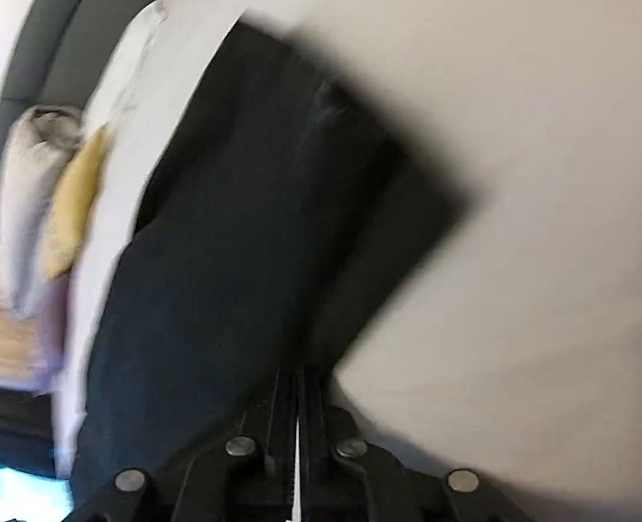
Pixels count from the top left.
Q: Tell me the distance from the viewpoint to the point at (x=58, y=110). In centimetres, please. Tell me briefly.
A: In this image, the depth of the point at (x=58, y=110) is roughly 129.6 centimetres.
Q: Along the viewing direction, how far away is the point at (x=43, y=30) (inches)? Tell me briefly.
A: The distance between the lens and the point at (x=43, y=30) is 41.3 inches.
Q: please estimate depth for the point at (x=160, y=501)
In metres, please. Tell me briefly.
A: From the lens, the point at (x=160, y=501) is about 0.059 metres away.
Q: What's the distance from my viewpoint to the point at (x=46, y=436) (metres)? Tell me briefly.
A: The camera is separated from the point at (x=46, y=436) by 1.463 metres.
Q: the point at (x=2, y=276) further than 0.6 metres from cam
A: Yes
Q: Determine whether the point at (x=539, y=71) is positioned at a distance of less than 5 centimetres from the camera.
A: No
